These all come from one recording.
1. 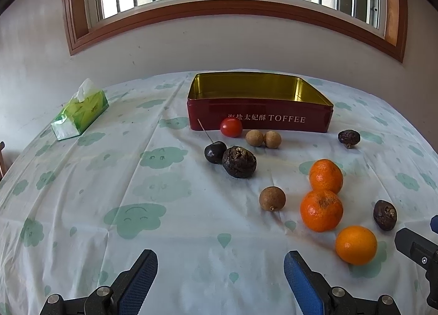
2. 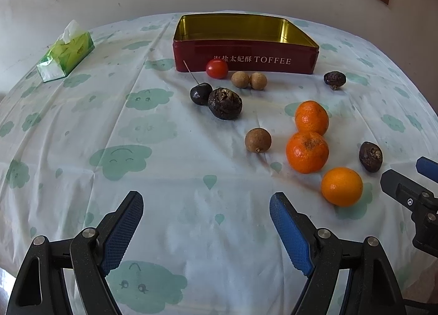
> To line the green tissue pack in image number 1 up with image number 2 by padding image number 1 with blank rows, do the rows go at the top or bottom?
bottom
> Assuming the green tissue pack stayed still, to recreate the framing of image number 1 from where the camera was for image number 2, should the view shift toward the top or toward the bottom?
toward the top
